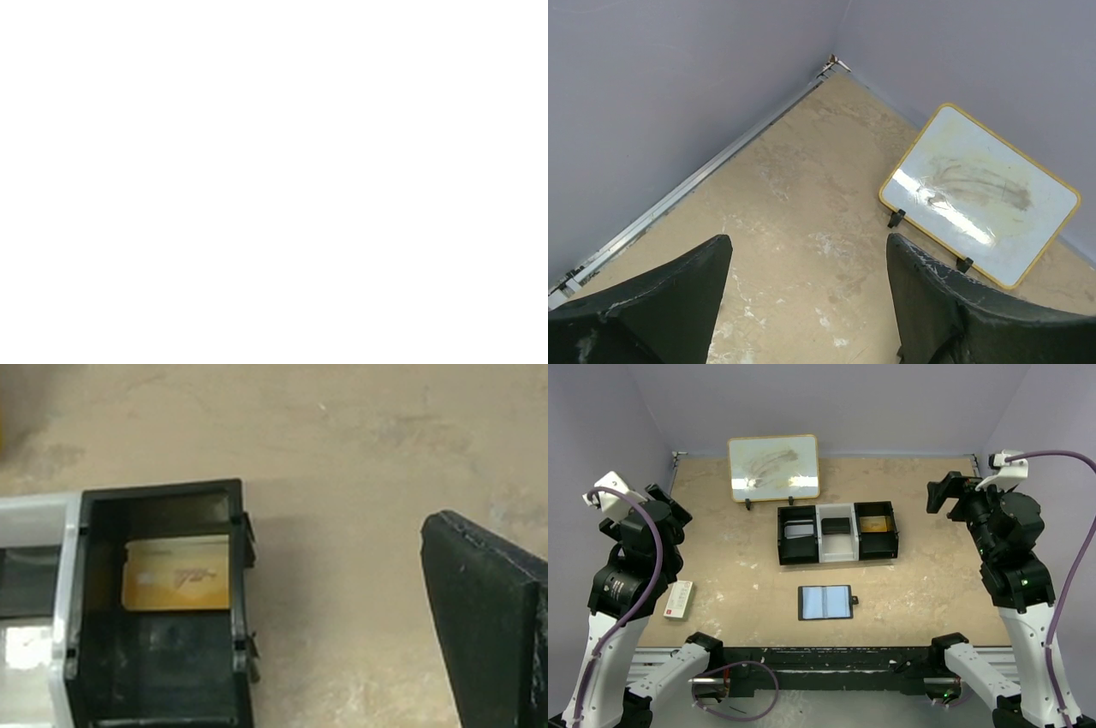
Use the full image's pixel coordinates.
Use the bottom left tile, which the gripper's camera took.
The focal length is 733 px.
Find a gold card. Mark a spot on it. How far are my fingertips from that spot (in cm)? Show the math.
Where the fingertips would meet: at (205, 525), depth ≈ 15.0 cm
Gold card: at (179, 576), depth ≈ 56.9 cm
Ahead = object depth − fingertip depth = 56.9 − 15.0 = 41.9 cm
Right of the fingertips ≈ -2.4 cm
Down from the fingertips ≈ 8.4 cm
Straight-line distance = √(ahead² + right² + down²) = √(41.9² + (-2.4)² + 8.4²) = 42.8 cm
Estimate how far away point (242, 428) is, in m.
0.65
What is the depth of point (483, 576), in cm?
11.7
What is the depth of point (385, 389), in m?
0.64
